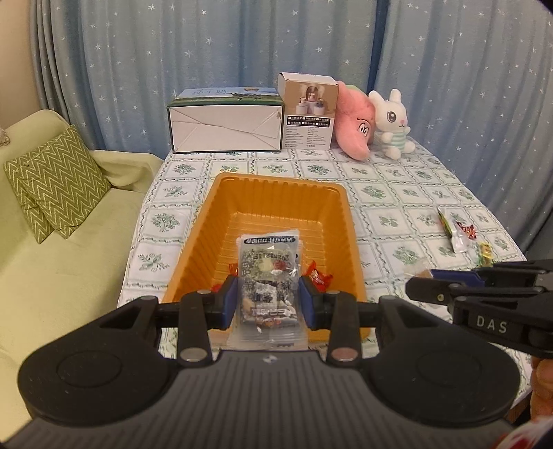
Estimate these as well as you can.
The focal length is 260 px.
- What's the camera depth reading for pixel column 450, row 153 in cm? Answer in a sentence.
- The depth is 85.7 cm.
- How far back from the lens is pixel column 95, row 134 in cm? Tell me briefly.
- Around 105.2 cm.
- From where this photo was taken, how far away is pixel column 270, row 275 in cm? Tell me briefly.
- 15.2 cm, roughly.
- Distance of pixel column 281, row 37 relative to pixel column 68, row 126 in cm? Tell me briefly.
- Around 101.7 cm.
- How do pixel column 68, row 126 and pixel column 356, row 416 compare, which is closer to the camera? Answer in a sentence.
- Pixel column 356, row 416 is closest.
